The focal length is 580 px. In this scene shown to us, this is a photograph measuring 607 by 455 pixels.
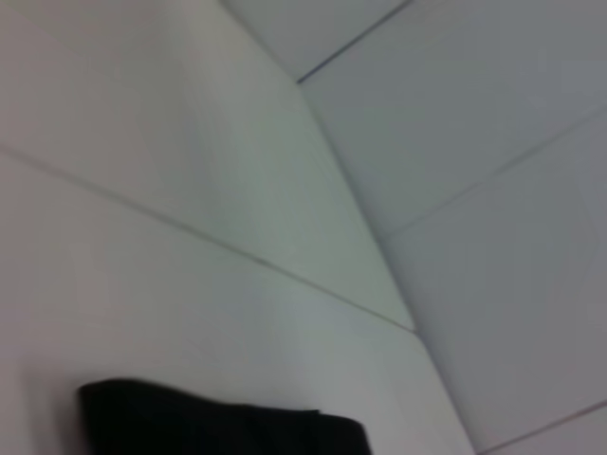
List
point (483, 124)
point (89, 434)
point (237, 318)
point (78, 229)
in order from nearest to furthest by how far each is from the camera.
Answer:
point (89, 434) → point (78, 229) → point (237, 318) → point (483, 124)

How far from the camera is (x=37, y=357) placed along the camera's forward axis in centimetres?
27.0

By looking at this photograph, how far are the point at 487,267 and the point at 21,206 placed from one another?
735 millimetres

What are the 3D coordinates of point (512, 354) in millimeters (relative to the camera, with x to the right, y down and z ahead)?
(315, 182, 851)

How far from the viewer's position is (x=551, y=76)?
35.67 inches

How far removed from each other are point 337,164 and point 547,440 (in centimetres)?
55.4

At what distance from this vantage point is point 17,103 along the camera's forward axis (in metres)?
0.362

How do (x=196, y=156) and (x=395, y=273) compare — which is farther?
(x=395, y=273)

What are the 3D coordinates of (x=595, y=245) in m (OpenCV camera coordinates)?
(0.423, 0.020, 0.830)

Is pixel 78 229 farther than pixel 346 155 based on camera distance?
No

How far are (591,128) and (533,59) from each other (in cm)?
14.8

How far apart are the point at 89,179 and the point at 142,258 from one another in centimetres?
6.2

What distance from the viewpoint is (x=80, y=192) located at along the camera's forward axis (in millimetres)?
366

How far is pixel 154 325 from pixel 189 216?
0.445 ft

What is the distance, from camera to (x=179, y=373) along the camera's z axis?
35.3 cm

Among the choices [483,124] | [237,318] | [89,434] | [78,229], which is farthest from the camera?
[483,124]

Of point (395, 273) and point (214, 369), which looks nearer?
point (214, 369)

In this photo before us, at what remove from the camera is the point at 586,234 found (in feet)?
2.748

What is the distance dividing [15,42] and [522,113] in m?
0.758

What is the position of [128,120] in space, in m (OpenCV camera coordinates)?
(-0.137, -0.090, 0.472)

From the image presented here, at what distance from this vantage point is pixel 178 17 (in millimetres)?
728

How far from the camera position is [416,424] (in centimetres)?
68.1

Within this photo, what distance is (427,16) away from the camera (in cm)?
103.2
